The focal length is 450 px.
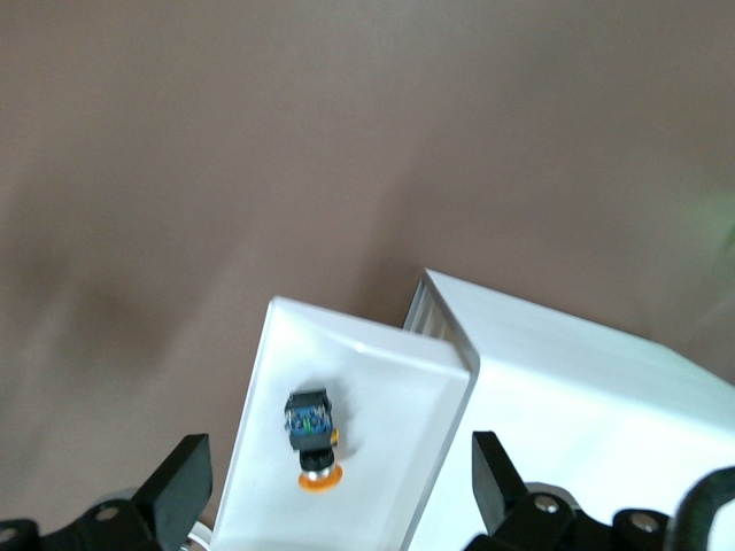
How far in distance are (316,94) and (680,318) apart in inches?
22.42

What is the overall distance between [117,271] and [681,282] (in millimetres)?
748

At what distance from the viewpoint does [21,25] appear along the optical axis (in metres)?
0.490

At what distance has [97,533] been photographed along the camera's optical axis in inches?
3.80

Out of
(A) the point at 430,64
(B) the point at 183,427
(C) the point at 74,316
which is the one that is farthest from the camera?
(B) the point at 183,427

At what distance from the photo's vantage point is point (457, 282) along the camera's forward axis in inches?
21.93

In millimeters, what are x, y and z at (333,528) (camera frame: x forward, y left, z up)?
(425, 35, -242)

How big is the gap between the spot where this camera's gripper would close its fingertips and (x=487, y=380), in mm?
179

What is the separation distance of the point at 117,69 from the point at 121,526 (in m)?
0.555

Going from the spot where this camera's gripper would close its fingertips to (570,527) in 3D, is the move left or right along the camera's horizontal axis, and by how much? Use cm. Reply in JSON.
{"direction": "right", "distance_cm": 5.5}

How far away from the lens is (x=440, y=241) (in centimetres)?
57.1

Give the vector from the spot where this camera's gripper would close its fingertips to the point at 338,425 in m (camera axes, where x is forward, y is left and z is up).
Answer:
(0.230, 0.018, -0.072)

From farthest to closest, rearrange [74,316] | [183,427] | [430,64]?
[183,427], [74,316], [430,64]

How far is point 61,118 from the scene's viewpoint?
51.7 cm

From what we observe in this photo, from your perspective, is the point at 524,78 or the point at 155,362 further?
the point at 155,362

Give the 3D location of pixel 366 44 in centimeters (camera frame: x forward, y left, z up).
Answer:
(50.6, 0.4, 26.7)

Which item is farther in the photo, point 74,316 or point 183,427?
point 183,427

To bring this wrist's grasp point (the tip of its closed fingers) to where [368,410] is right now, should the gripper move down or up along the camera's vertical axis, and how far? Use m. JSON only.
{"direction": "down", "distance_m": 0.057}

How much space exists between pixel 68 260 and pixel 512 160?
0.576 m

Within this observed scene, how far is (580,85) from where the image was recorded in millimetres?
523

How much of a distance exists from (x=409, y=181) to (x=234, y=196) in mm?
216

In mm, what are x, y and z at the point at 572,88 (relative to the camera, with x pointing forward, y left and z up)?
(524, -240, 224)

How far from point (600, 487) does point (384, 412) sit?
0.589 ft

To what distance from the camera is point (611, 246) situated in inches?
22.72

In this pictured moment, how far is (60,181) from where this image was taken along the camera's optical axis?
53.7 centimetres

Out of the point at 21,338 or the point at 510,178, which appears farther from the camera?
the point at 21,338

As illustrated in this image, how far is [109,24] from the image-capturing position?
1.618 feet
